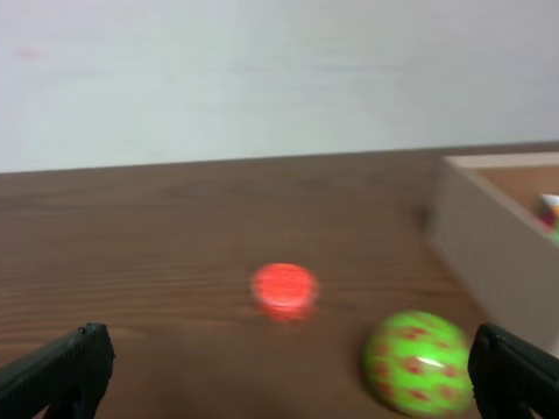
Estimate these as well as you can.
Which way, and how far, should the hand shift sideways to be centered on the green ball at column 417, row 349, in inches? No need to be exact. Seen from the wrist camera, the green ball at column 417, row 349 is offset from the fingertips by 3 in right.
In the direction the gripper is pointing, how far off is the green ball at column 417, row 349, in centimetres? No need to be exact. The approach-axis offset between the TCP and the green ball at column 417, row 349 is 10 cm.
